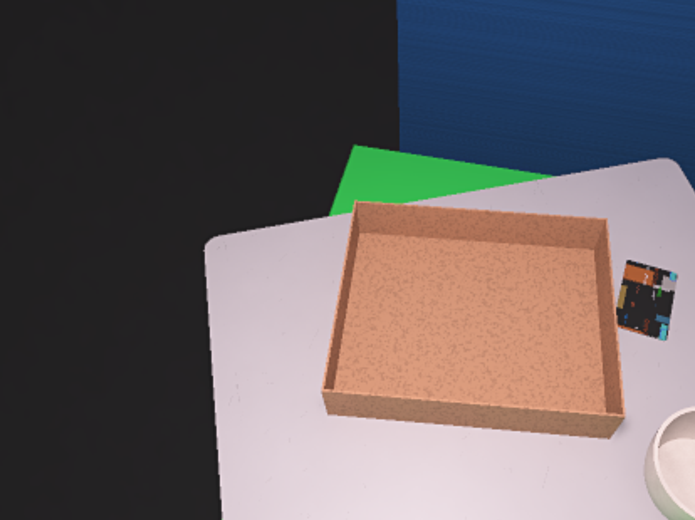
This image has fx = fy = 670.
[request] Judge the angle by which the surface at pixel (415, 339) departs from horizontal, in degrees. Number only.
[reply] 0
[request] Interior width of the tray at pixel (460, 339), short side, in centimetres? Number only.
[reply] 20.9
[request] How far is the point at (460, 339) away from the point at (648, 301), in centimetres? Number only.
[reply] 20.2
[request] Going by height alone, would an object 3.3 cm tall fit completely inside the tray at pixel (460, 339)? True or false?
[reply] true
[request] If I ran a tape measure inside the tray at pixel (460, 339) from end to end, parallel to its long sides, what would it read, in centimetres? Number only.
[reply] 25.6
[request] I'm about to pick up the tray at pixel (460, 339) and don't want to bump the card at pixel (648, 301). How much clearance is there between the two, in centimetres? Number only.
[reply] 1.2
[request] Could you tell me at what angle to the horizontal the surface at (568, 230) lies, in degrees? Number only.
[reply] 90
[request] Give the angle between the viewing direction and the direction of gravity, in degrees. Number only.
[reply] 35
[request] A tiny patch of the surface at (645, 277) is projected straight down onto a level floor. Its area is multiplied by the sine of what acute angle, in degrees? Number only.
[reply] 90
